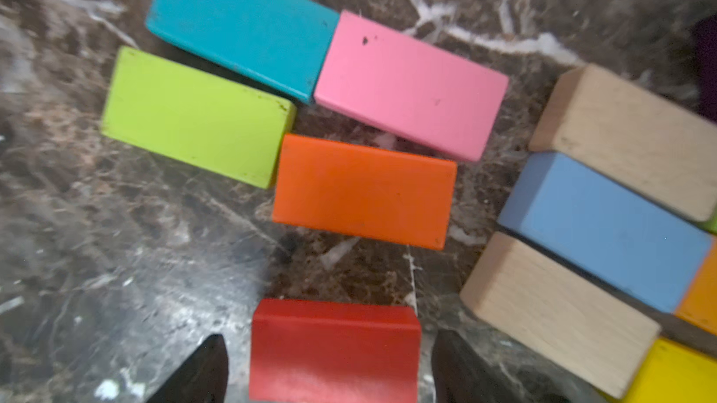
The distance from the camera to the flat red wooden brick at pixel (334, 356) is 10.3 centimeters.
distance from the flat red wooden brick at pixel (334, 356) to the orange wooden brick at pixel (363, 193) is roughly 5.4 centimeters
